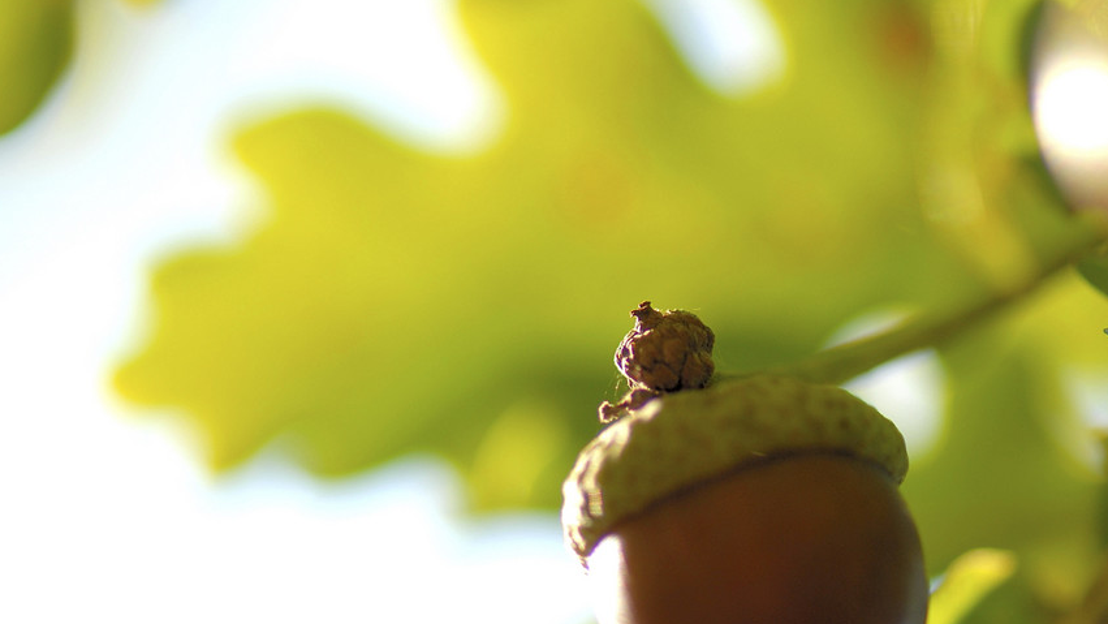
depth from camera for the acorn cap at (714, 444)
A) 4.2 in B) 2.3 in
A)
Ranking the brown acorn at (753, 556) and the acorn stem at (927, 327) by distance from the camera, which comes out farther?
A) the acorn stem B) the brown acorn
A)
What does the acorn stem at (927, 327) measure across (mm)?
2 mm
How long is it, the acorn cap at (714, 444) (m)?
0.018 m
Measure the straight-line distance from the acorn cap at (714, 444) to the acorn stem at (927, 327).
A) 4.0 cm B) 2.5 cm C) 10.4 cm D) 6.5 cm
B)
